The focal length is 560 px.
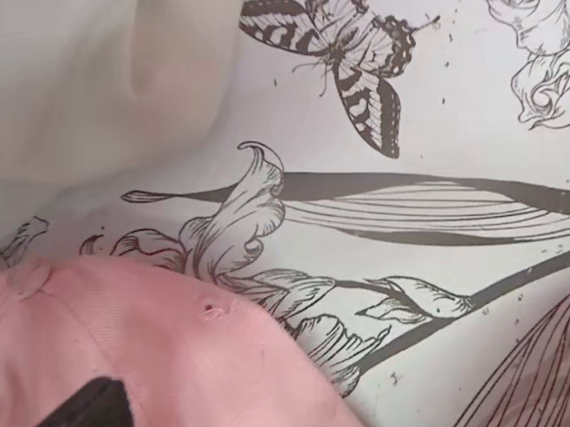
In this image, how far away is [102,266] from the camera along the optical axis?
0.215m

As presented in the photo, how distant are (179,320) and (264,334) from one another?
27mm

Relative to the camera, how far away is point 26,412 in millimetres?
205

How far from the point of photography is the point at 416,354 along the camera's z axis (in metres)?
0.229

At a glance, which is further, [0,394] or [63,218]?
[63,218]

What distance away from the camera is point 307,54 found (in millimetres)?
245

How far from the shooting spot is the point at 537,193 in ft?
0.767

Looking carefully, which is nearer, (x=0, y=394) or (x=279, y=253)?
(x=0, y=394)

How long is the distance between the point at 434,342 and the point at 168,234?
0.366 ft

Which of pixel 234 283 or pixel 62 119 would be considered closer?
pixel 62 119

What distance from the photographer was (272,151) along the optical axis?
241 mm

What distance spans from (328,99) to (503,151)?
0.081 m

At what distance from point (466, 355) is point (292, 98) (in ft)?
0.400

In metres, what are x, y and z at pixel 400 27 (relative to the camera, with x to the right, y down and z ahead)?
(0.052, -0.080, 0.245)

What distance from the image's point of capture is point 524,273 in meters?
0.230

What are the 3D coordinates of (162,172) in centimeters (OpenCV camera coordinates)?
(-4.7, -1.8, 24.2)

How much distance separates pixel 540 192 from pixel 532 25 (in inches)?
3.00

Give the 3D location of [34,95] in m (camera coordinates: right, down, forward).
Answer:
(-0.075, -0.036, 0.191)

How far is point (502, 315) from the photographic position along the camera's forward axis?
22.9cm

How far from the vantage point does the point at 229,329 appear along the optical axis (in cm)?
19.9
